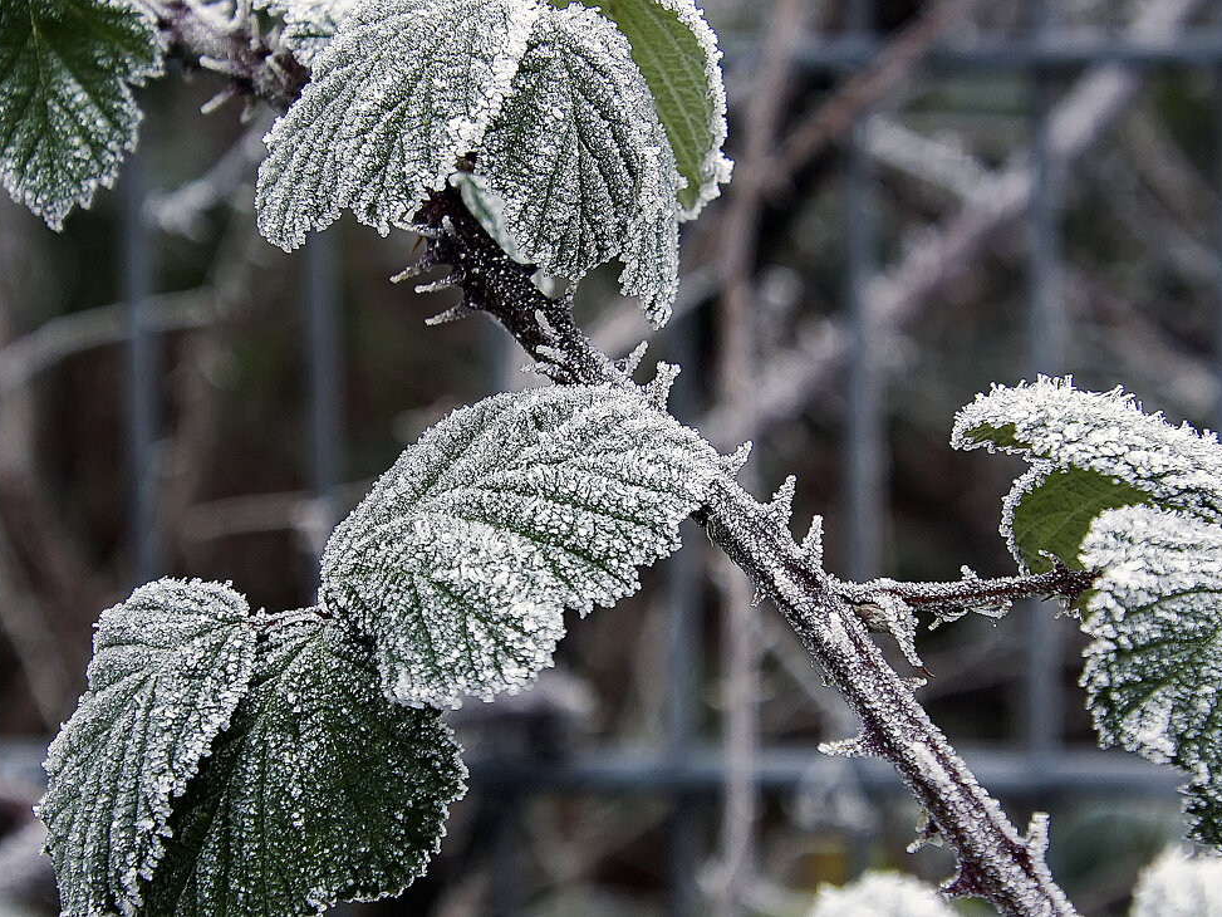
**Question:** Estimate how far from the lens the thorny stem at pixel <968, 593> is. In mm, please. Number only.
**Answer:** 335

